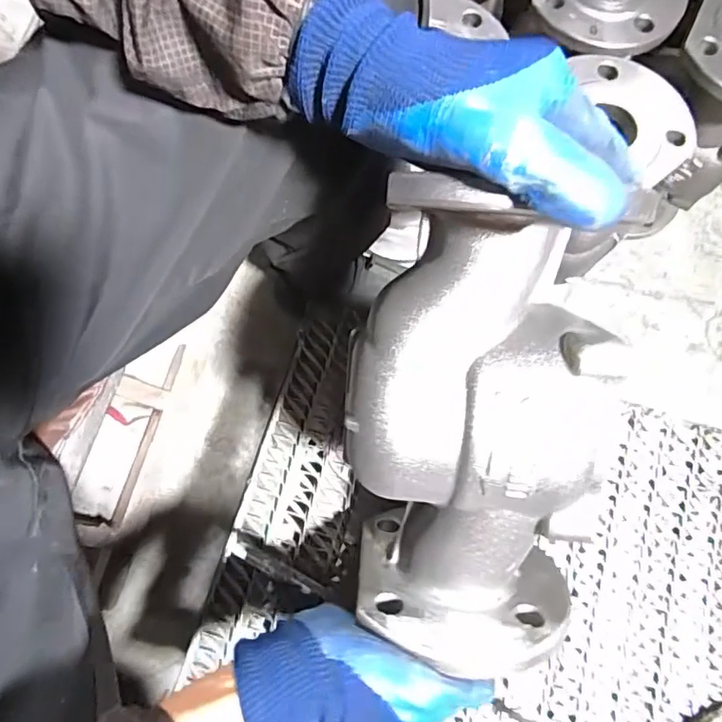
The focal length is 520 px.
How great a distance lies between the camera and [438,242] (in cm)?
29.4

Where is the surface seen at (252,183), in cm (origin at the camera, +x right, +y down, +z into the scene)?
(-6.7, -10.9, 32.1)

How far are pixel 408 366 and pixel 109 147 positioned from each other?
8.21 inches

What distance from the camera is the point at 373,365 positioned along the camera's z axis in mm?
291

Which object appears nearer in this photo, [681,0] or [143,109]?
[143,109]

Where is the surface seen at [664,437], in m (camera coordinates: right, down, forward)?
(0.278, 0.070, 0.479)

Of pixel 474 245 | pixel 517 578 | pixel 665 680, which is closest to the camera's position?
pixel 474 245

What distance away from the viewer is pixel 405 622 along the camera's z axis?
317 millimetres

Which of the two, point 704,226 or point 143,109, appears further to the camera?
point 704,226

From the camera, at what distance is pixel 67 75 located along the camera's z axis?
28.3 centimetres

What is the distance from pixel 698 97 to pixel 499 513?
0.510 m

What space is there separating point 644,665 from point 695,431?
20.7cm

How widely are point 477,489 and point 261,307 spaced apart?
0.495m

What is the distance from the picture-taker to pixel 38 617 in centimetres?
33.4

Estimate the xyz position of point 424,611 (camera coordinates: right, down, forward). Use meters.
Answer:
(0.040, 0.157, 0.326)

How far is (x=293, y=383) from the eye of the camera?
19.00 inches

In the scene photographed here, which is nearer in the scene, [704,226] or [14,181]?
[14,181]

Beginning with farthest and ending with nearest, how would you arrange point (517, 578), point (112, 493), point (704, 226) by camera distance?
point (704, 226)
point (112, 493)
point (517, 578)

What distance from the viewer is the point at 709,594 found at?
449 millimetres

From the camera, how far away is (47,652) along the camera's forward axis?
32.2 centimetres

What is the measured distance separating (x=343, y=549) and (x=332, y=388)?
0.143 metres

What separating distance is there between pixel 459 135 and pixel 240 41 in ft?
0.335

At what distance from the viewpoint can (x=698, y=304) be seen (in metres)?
0.724
